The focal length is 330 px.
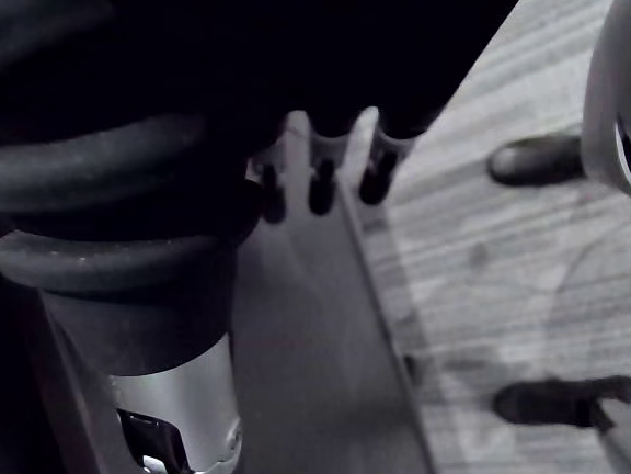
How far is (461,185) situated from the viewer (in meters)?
0.567

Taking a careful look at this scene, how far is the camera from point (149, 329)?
0.196 feet

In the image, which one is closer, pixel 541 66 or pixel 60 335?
pixel 60 335

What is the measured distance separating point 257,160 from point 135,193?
103mm

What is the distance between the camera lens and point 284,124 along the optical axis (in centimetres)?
6.8

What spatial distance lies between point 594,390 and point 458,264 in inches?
10.80

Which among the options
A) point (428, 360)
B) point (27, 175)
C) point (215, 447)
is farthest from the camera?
point (428, 360)

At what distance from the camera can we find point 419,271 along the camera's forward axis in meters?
0.603

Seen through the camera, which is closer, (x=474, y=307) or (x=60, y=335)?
(x=60, y=335)

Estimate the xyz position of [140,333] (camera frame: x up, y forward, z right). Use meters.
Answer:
(-0.018, 0.060, -0.033)

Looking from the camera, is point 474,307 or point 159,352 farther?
point 474,307

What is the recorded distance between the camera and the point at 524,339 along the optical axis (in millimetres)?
558

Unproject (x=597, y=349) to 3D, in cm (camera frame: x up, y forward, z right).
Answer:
(-17.3, 52.6, 43.2)

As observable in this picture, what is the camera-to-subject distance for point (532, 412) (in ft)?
1.839

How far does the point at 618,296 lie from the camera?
1.678 feet

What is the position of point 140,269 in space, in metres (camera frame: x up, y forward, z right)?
(-0.005, 0.053, -0.029)

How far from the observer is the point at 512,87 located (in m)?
0.534

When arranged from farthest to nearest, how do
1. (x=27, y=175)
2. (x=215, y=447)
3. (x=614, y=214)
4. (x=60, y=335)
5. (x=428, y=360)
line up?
(x=428, y=360)
(x=614, y=214)
(x=60, y=335)
(x=215, y=447)
(x=27, y=175)

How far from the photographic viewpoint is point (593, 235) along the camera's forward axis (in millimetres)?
516

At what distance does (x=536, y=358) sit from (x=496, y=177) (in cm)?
30.0

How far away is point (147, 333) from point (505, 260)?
60.1 cm

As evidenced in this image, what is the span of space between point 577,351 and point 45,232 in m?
0.686

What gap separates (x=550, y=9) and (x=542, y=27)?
2.7 centimetres
